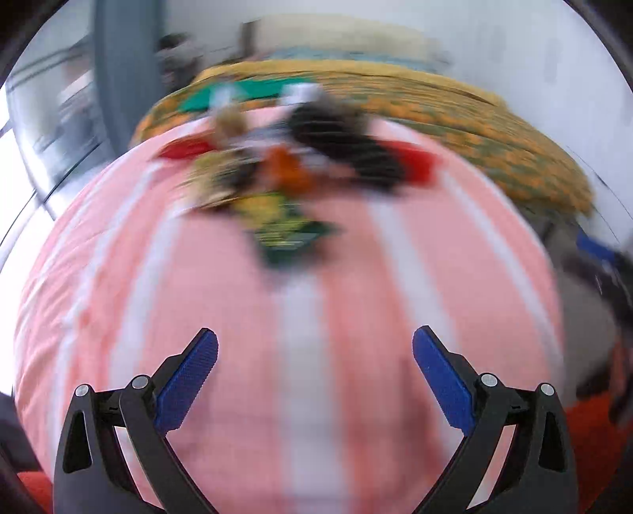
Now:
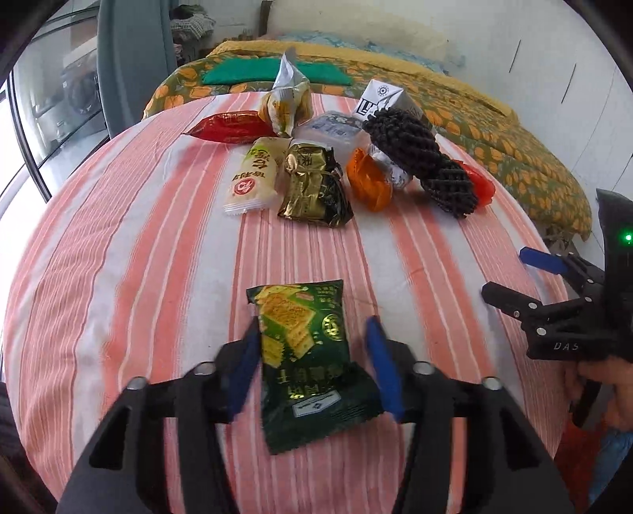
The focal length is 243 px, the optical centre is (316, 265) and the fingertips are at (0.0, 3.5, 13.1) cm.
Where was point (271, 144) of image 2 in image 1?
[216, 155]
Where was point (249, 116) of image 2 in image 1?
[204, 136]
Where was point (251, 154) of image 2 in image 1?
[197, 165]
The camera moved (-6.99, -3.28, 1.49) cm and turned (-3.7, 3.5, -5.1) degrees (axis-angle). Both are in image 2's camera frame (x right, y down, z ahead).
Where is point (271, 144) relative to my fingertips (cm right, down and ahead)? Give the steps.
Same point in image 1: (216, 155)
Lens distortion: too large to triangulate
Estimated depth ≈ 18.6 cm
Right of the camera ≈ -3.8 cm
Down from the camera ≈ -10.2 cm
From the fingertips = (right, down, depth) - fingertips = (-3.8, -10.2, 18.6) - (0.0, 3.5, 13.1) = (-3.8, -13.7, 5.5) cm
Would closing now pinch that exact spot? no
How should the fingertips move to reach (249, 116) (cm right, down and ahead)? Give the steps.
Same point in image 1: (204, 136)
Lens distortion: too large to triangulate
Estimated depth ≈ 20.9 cm
Right of the camera ≈ -6.9 cm
Down from the camera ≈ -15.3 cm
From the fingertips = (right, down, depth) - fingertips = (-6.9, -15.3, 20.9) - (0.0, 3.5, 13.1) = (-6.9, -18.8, 7.8) cm
Would closing now pinch that exact spot? no
